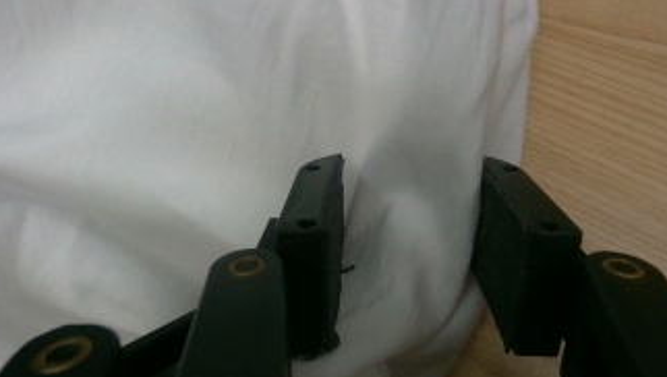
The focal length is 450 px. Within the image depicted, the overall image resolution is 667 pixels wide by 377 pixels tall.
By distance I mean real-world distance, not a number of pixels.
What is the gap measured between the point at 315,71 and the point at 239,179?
0.037 metres

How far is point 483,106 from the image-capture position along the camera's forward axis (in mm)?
103

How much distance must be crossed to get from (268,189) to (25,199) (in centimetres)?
6.3

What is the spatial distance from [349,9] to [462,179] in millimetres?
65

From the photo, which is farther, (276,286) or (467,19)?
(467,19)

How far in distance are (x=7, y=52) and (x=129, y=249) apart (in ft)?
0.326

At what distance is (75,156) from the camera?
0.399 feet

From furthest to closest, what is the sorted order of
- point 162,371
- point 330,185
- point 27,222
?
point 27,222
point 330,185
point 162,371

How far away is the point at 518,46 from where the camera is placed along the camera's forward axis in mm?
125

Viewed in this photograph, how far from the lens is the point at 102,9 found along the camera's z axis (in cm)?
15.8

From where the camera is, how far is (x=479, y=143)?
0.097m

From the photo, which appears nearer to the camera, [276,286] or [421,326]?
[276,286]

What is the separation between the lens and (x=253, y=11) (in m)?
0.145

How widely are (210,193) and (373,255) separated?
0.141 ft

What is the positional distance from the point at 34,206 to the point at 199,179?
43mm

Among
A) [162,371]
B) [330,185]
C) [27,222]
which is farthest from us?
[27,222]

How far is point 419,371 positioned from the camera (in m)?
0.094

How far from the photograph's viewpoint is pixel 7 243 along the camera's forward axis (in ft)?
0.375

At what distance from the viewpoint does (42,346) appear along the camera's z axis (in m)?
0.058

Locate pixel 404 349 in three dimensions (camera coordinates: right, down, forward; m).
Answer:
(0.014, 0.032, 0.089)

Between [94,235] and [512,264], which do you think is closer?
[512,264]

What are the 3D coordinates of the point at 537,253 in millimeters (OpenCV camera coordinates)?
(32, 10, 68)

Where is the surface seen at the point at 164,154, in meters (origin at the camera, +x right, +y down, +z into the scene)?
(-0.043, -0.009, 0.118)
